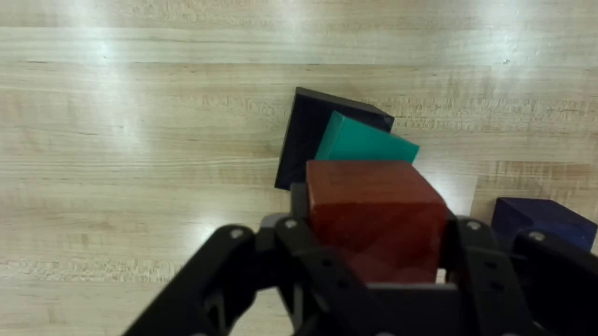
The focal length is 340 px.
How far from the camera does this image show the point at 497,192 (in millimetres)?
306

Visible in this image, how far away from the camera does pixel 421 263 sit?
135 millimetres

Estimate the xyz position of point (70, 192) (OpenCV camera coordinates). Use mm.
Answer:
(-211, 23, 317)

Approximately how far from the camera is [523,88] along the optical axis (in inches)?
11.03

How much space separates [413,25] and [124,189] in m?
0.286

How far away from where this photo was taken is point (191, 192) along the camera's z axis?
0.314 meters

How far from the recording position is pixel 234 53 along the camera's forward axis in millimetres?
278

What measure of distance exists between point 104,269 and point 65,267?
0.129ft

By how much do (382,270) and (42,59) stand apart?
1.030 ft

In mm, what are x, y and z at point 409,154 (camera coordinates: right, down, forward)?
(60, -7, 185)

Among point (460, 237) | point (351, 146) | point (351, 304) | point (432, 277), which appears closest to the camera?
point (351, 304)

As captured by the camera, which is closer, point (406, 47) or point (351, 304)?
point (351, 304)

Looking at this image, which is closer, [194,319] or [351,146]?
[194,319]

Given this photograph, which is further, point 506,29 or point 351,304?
point 506,29

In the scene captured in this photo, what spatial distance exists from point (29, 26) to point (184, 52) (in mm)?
126

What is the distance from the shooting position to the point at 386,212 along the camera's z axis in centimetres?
12.9

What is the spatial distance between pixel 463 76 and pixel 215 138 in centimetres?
21.3

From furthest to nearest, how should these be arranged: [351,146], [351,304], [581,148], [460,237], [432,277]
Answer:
[581,148]
[351,146]
[432,277]
[460,237]
[351,304]

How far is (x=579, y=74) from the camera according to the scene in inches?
10.85

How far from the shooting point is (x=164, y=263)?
336 millimetres

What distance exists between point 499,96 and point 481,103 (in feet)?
0.047

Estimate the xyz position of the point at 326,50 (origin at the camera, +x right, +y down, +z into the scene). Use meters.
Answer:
(0.022, -0.095, 0.275)

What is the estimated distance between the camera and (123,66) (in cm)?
28.3
